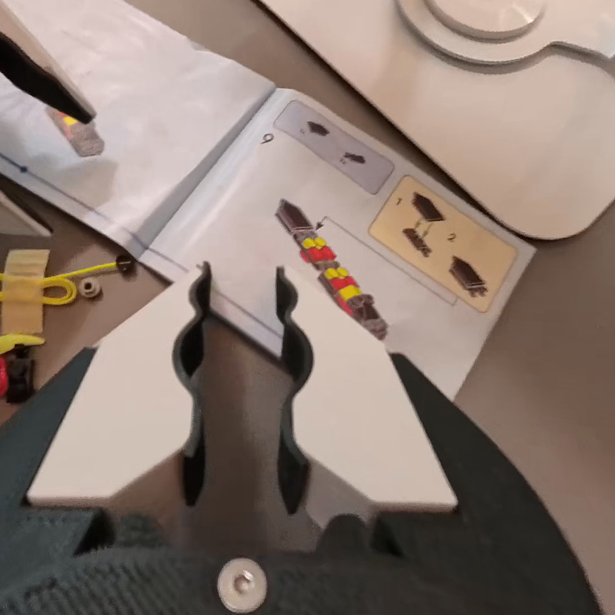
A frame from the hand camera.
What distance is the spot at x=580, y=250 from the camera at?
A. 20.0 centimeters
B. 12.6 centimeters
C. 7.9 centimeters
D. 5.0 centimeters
A. 20.0 centimeters
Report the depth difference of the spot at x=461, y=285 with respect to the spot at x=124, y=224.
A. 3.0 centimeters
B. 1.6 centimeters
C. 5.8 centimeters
A. 3.0 centimeters
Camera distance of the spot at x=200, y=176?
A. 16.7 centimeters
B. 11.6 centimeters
A. 16.7 centimeters
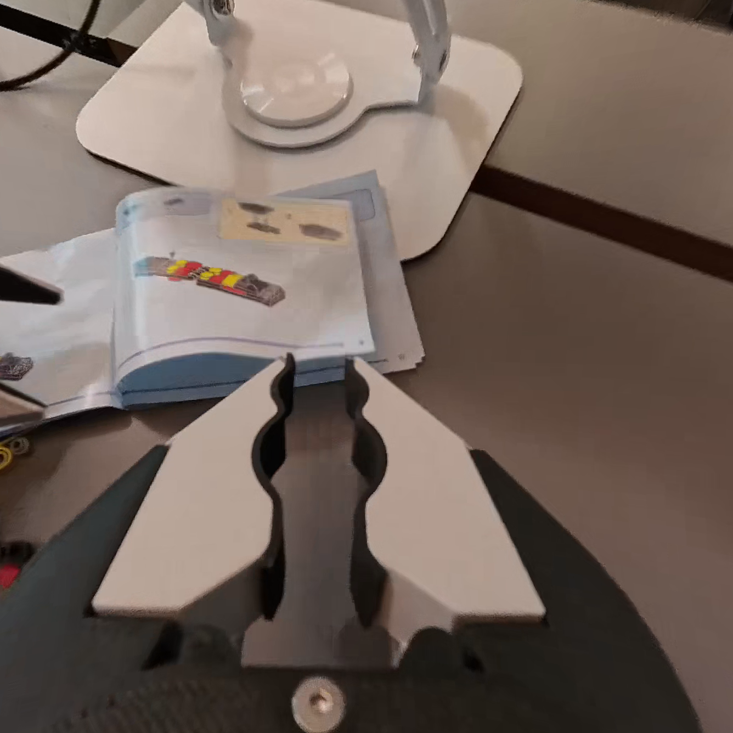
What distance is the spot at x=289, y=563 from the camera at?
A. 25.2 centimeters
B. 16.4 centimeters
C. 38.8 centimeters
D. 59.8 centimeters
B. 16.4 centimeters
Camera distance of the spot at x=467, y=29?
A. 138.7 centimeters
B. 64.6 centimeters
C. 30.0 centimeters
C. 30.0 centimeters
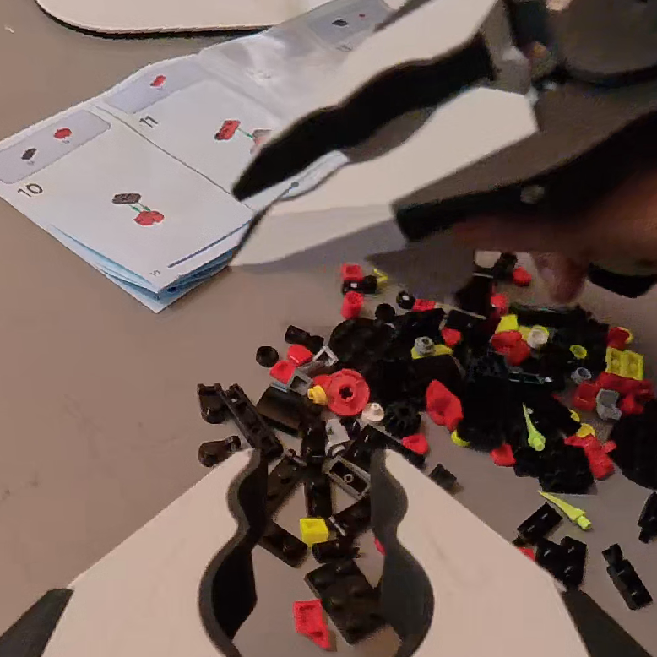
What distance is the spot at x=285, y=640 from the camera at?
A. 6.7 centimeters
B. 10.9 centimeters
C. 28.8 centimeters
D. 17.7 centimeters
D. 17.7 centimeters
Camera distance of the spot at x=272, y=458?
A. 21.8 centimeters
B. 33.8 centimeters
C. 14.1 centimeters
A. 21.8 centimeters
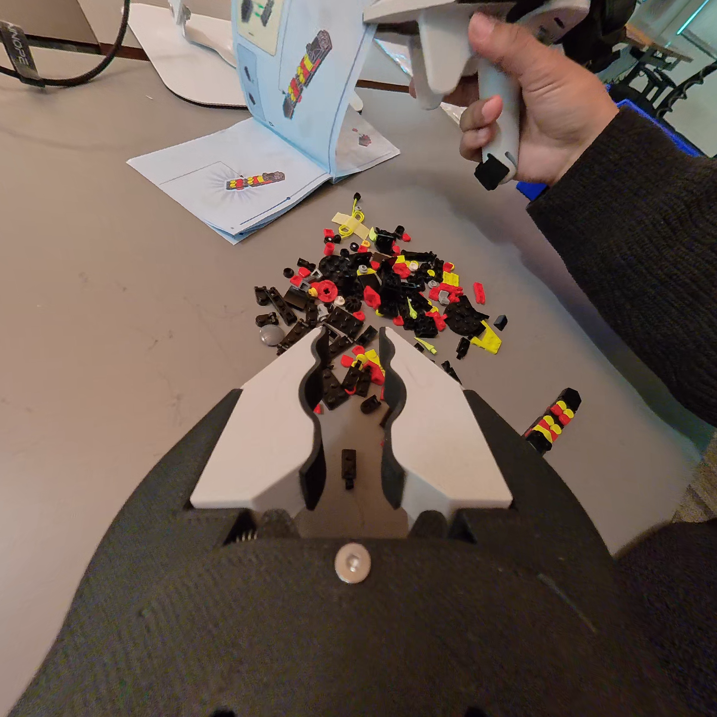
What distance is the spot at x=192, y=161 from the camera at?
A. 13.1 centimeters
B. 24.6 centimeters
B. 24.6 centimeters
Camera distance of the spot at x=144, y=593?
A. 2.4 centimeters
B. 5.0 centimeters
B. 5.0 centimeters
